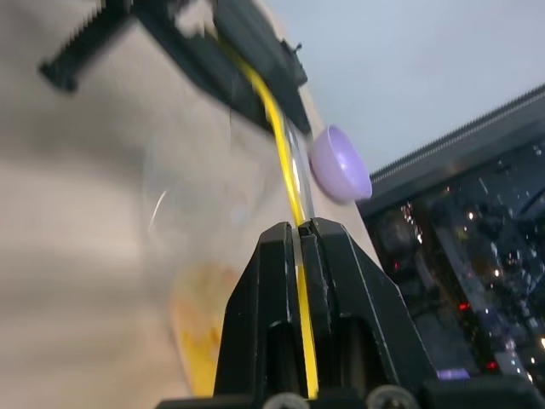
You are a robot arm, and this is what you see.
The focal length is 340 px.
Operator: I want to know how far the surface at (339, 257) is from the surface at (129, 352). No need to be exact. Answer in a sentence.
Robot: The surface at (129, 352) lies at a distance from the surface at (339, 257) of about 161 millimeters.
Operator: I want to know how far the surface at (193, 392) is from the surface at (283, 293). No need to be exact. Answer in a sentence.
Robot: The surface at (283, 293) lies at a distance from the surface at (193, 392) of about 169 millimeters.
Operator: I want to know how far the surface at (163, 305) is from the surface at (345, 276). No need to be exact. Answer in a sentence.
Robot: The surface at (345, 276) lies at a distance from the surface at (163, 305) of about 170 millimeters.
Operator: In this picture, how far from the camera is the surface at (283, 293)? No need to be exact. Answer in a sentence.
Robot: The camera sees the surface at (283, 293) at a depth of 66 millimeters.
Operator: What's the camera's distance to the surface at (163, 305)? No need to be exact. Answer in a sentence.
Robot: The depth of the surface at (163, 305) is 209 millimeters.
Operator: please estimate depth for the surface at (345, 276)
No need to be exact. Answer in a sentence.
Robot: Looking through the camera, the surface at (345, 276) is about 67 millimeters away.
